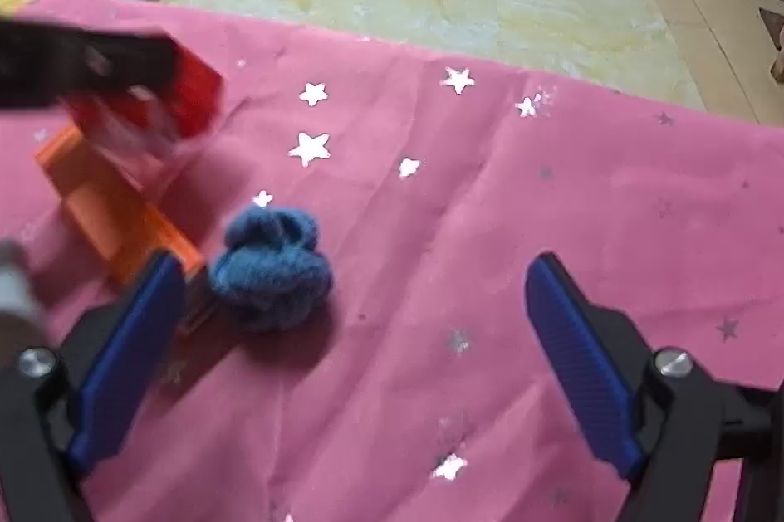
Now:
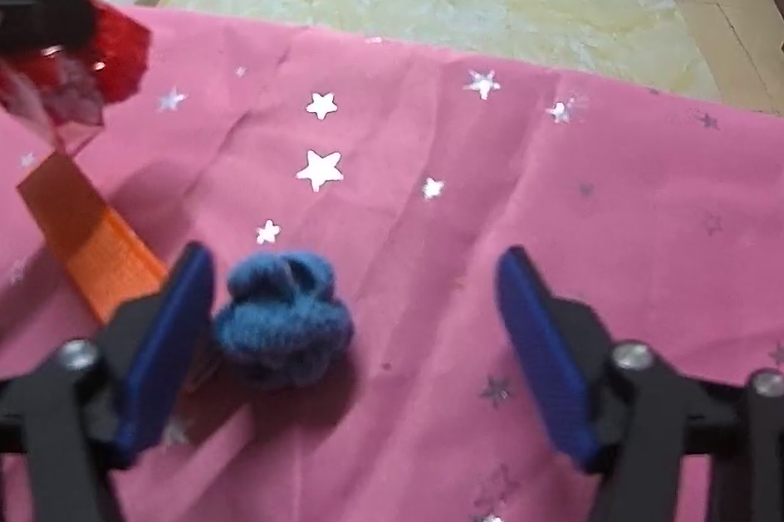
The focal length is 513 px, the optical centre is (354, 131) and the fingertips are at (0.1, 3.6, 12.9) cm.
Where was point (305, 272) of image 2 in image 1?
[293, 225]
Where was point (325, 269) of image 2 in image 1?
[311, 223]
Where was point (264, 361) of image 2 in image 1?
[254, 302]
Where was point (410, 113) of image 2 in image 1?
[393, 102]
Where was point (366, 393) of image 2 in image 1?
[343, 340]
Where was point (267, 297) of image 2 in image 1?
[260, 244]
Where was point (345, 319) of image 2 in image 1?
[325, 269]
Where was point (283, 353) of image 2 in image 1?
[271, 294]
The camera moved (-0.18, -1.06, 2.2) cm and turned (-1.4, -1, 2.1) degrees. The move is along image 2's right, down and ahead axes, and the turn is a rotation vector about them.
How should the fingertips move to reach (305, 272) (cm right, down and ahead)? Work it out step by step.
In image 1: (293, 225)
Lens distortion: small
Corrected for the turn = (293, 225) rotated by (1.4, 1, -2.1) degrees = (306, 214)
Parallax in y = 214 − 272 = -58 px
Pixels from centre = 214 − 131 = 83 px
Depth = (focal length × move down − pixels from centre × move ahead) ÷ parallax = (513 × (-1.06) − 83 × 2.2) ÷ (-58) = (-543.78 − 182.6) ÷ (-58) = -726.38 ÷ (-58) = 12.5 cm
Right of the camera = (x − centre x) × depth ÷ focal length = (305 − 354) × 12.5 ÷ 513 = -1.2 cm
Down from the camera = (y − centre y) × depth ÷ focal length = (272 − 131) × 12.5 ÷ 513 = 3.4 cm
Offset = (right, down, depth) − fingertips = (-1.2, 3.4, 12.5) − (0.1, 3.6, 12.9) = (-1.3, -0.2, -0.4) cm
Between the fingers? yes
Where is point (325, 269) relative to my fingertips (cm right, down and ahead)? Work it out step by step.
In image 1: (311, 223)
Lens distortion: small
Corrected for the turn = (311, 223) rotated by (1.4, 1, -2.1) degrees = (323, 211)
Parallax in y = 211 − 269 = -58 px
Pixels from centre = 211 − 131 = 80 px
Depth = (focal length × move down − pixels from centre × move ahead) ÷ parallax = (513 × (-1.06) − 80 × 2.2) ÷ (-58) = (-543.78 − 176) ÷ (-58) = -719.78 ÷ (-58) = 12.4 cm
Right of the camera = (x − centre x) × depth ÷ focal length = (325 − 354) × 12.4 ÷ 513 = -0.7 cm
Down from the camera = (y − centre y) × depth ÷ focal length = (269 − 131) × 12.4 ÷ 513 = 3.3 cm
Offset = (right, down, depth) − fingertips = (-0.7, 3.3, 12.4) − (0.1, 3.6, 12.9) = (-0.8, -0.3, -0.5) cm
Between the fingers? yes
